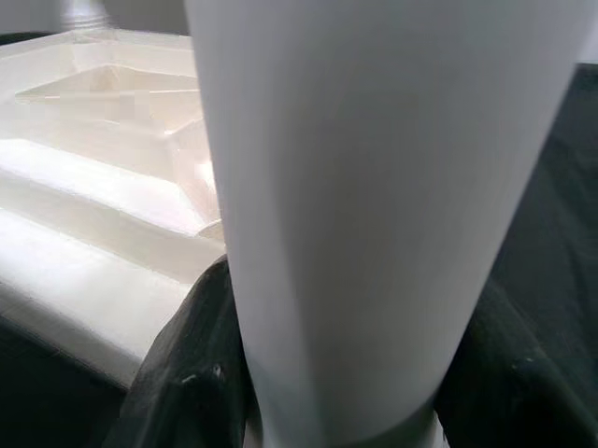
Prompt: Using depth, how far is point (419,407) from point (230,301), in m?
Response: roughly 0.035 metres

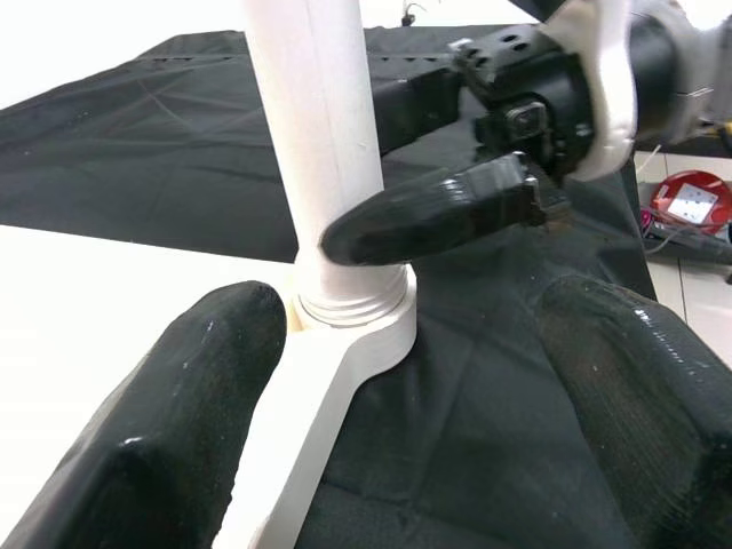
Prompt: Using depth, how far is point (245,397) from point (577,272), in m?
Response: roughly 0.197 metres

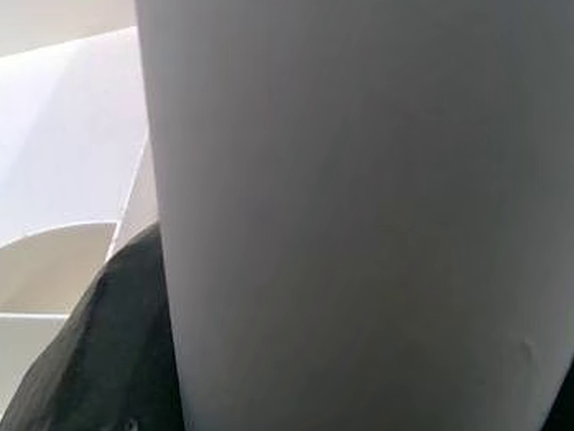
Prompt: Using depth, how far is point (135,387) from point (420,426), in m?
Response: roughly 0.024 metres

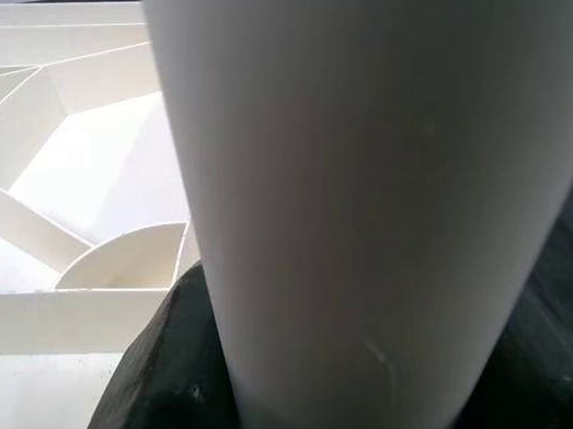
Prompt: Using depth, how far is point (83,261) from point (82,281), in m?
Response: roughly 0.006 metres

